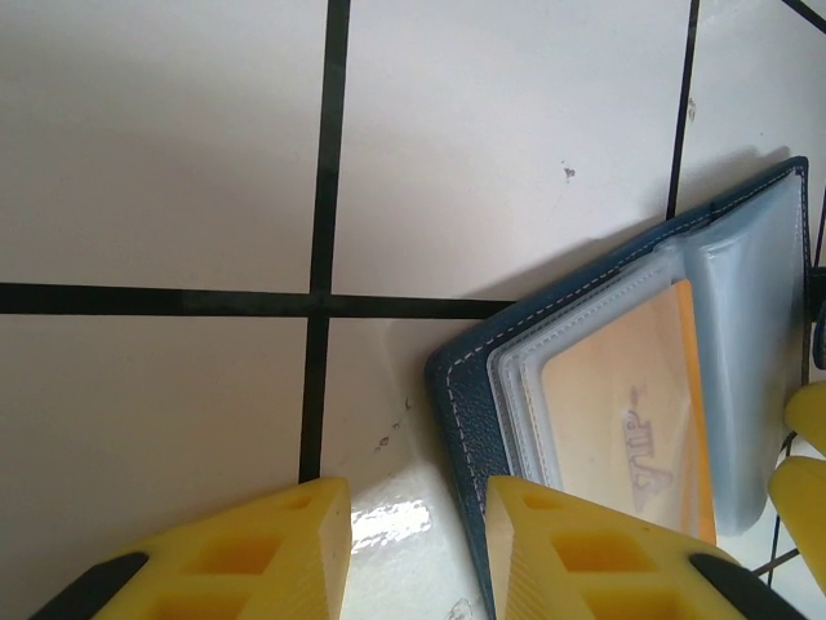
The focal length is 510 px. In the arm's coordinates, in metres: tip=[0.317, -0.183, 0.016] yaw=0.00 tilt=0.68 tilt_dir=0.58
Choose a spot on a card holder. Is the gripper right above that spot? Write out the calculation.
Card holder: pixel (738, 246)
Where the gripper would land: (397, 485)
Offset right in the image ≈ 0.096 m
Offset up in the image ≈ 0.047 m
Image right, in the arm's axes = (cos(yaw), sin(yaw)) = (cos(0.00), sin(0.00)) = (1.000, 0.000)
Image up, in the arm's axes = (-sin(yaw), cos(yaw)) = (0.000, 1.000)
Move = offset right × image right + offset up × image up = 0.096 × (1.000, 0.000) + 0.047 × (0.000, 1.000) = (0.096, 0.047) m
Goal = tip + move = (0.317, -0.183) + (0.096, 0.047) = (0.413, -0.136) m
Length of the move = √(0.096² + 0.047²) = 0.107 m
Lined up (within 0.02 m)? 0.107 ≥ 0.02, so no
